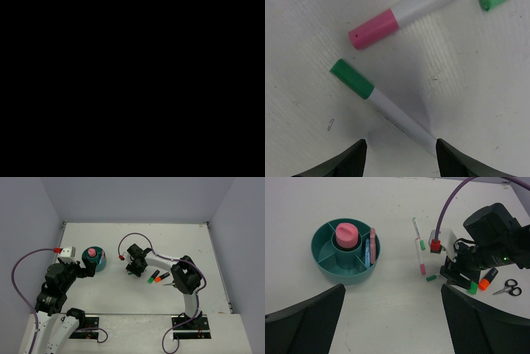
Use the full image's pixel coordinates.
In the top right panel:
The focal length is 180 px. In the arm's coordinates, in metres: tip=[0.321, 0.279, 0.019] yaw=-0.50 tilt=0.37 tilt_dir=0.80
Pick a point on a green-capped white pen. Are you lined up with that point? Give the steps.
Green-capped white pen: at (390, 109)
Spot straight below the gripper: (400, 129)
Offset right in the picture ≈ -0.008 m
Offset up in the picture ≈ 0.021 m
Picture right, in the arm's axes = (cos(yaw), sin(yaw)) = (cos(-0.50), sin(-0.50)) = (0.878, -0.479)
Picture up, in the arm's axes = (-sin(yaw), cos(yaw)) = (0.479, 0.878)
Move = offset right × picture right + offset up × picture up = -0.008 × (0.878, -0.479) + 0.021 × (0.479, 0.878) = (0.003, 0.022) m
Goal = tip + move = (0.321, 0.279) + (0.003, 0.022) = (0.324, 0.301) m
Distance to move = √(0.003² + 0.022²) = 0.022 m
Lined up (within 0.02 m)? 0.022 ≥ 0.02, so no
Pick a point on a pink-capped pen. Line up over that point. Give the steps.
Pink-capped pen: at (385, 23)
Spot straight below the gripper: (400, 129)
Offset right in the picture ≈ -0.009 m
Offset up in the picture ≈ 0.083 m
Picture right, in the arm's axes = (cos(yaw), sin(yaw)) = (cos(-0.50), sin(-0.50)) = (0.878, -0.479)
Picture up, in the arm's axes = (-sin(yaw), cos(yaw)) = (0.479, 0.878)
Move = offset right × picture right + offset up × picture up = -0.009 × (0.878, -0.479) + 0.083 × (0.479, 0.878) = (0.032, 0.077) m
Goal = tip + move = (0.321, 0.279) + (0.032, 0.077) = (0.353, 0.356) m
Distance to move = √(0.032² + 0.077²) = 0.083 m
Already lined up (within 0.02 m)? 0.083 ≥ 0.02, so no
